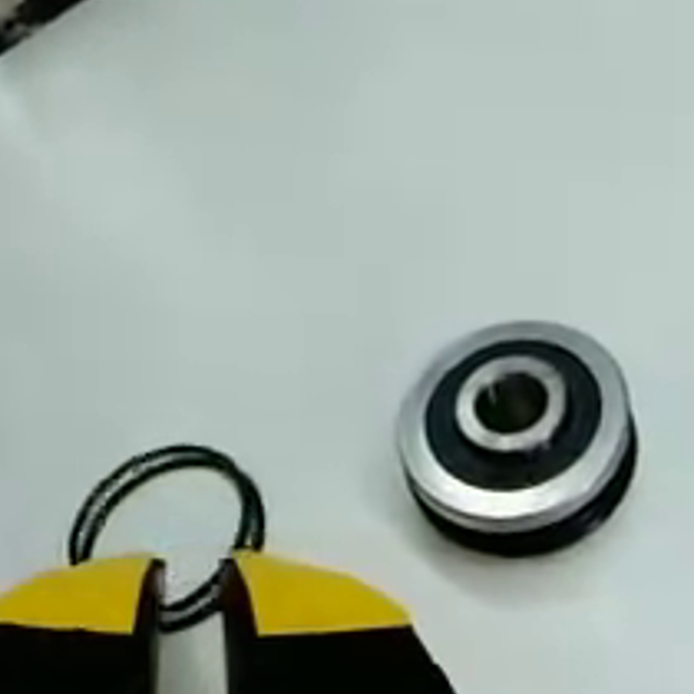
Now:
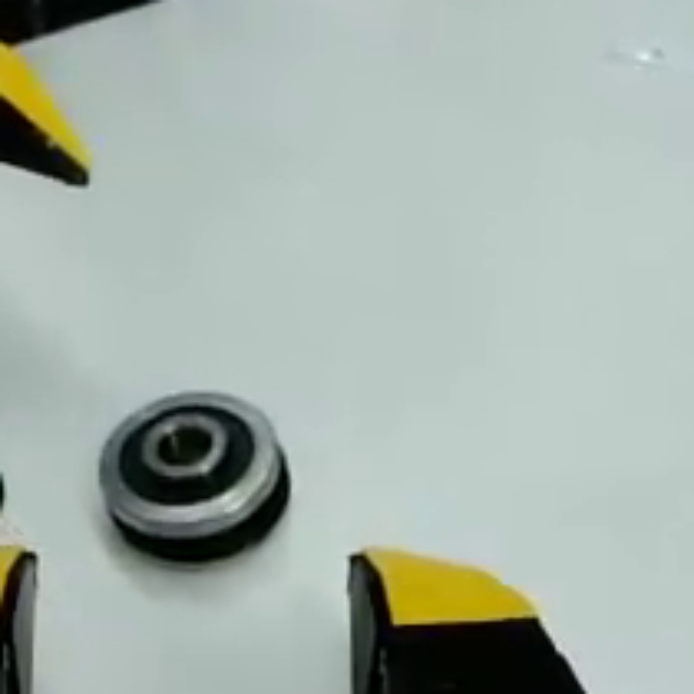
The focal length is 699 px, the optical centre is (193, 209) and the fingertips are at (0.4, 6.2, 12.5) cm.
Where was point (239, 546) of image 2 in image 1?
[592, 525]
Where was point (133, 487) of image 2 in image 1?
[449, 467]
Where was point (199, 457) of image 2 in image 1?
[534, 417]
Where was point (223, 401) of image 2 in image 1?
[540, 332]
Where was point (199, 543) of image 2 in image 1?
[548, 529]
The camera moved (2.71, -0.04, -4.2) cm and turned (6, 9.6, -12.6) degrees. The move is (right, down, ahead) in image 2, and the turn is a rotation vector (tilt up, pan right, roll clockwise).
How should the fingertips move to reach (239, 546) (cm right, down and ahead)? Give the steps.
Same point in image 1: (592, 525)
Lens distortion: too large to triangulate
Depth ≈ 14.3 cm
Right of the camera ≈ 1.0 cm
Down from the camera ≈ 7.5 cm
Offset = (right, down, depth) - fingertips = (1.0, 7.5, 14.3) - (0.4, 6.2, 12.5) = (0.6, 1.3, 1.8) cm
Between the fingers? no
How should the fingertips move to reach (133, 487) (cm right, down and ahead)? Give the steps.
Same point in image 1: (449, 467)
Lens distortion: too large to triangulate
Depth ≈ 14.8 cm
Right of the camera ≈ -1.3 cm
Down from the camera ≈ 6.2 cm
Offset = (right, down, depth) - fingertips = (-1.3, 6.2, 14.8) - (0.4, 6.2, 12.5) = (-1.7, 0.0, 2.3) cm
Between the fingers? no
